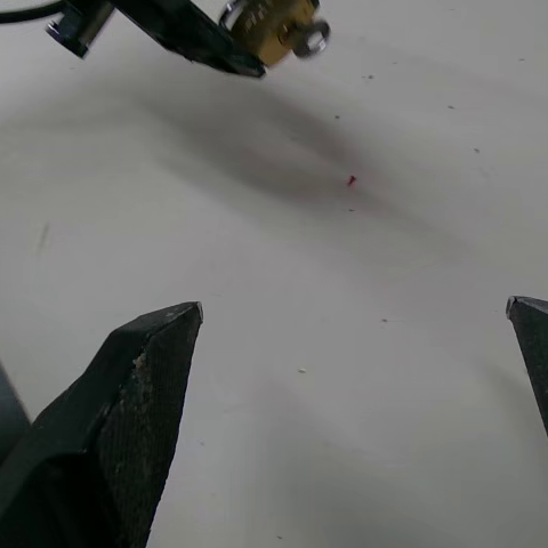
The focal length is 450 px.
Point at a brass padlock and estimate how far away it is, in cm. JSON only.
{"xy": [273, 29], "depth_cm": 17.1}
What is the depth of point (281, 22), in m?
0.17
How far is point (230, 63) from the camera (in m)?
0.18
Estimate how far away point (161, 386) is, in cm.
7.8
